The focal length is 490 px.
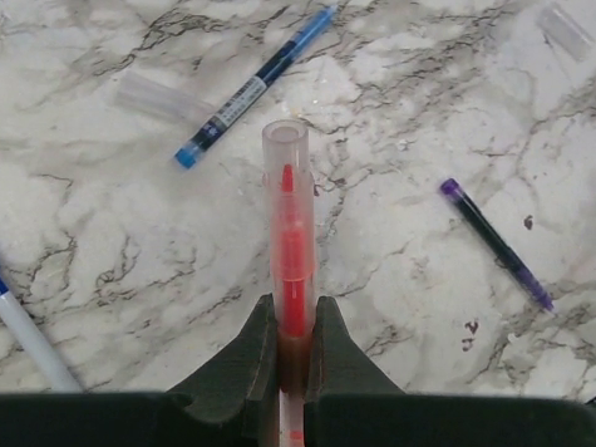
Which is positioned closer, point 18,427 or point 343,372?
point 18,427

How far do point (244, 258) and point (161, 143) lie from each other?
0.229ft

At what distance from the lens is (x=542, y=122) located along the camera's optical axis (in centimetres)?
31.9

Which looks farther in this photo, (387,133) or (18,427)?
(387,133)

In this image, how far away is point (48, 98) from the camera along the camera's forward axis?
23.0cm

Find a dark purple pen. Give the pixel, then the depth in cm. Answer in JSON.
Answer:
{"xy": [496, 245], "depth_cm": 30.1}

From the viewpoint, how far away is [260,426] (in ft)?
0.230

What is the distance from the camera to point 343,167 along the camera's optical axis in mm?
275

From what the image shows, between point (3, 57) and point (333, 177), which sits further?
point (333, 177)

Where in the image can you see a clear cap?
(151,97)

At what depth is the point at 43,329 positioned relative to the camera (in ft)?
0.751

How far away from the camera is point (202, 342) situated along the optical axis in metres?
0.251

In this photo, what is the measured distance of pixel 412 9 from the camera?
28.9 cm

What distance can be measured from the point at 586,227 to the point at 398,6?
0.650 ft

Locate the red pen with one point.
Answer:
(287, 251)

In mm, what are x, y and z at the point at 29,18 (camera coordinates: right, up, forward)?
(-120, 92, 228)

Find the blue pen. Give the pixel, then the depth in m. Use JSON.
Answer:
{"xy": [255, 84], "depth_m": 0.251}

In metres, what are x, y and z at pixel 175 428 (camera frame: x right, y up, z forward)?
(-0.010, -0.017, 0.042)

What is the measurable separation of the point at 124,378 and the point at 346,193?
0.149m

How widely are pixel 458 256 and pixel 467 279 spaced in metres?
0.016

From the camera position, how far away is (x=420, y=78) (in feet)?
0.954
